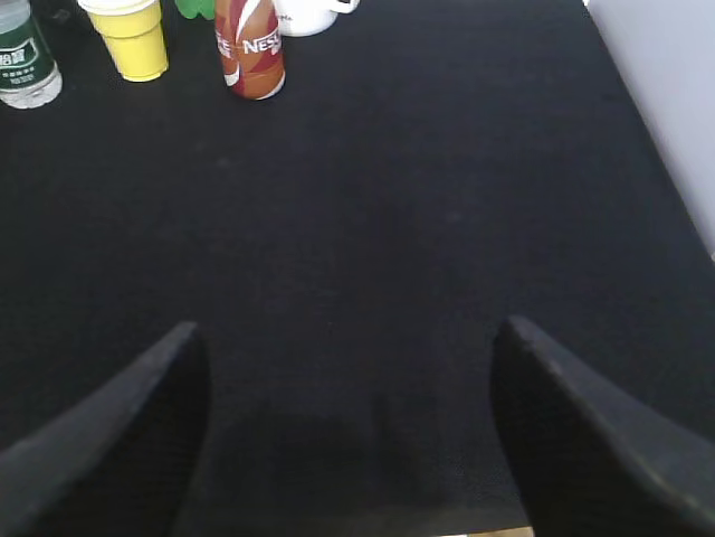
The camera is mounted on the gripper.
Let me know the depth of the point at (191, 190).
around 0.408 m

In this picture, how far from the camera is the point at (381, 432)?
around 0.314 m

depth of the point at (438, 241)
around 0.387 m

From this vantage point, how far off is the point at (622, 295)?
around 0.365 m

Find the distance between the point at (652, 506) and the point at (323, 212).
around 0.346 m

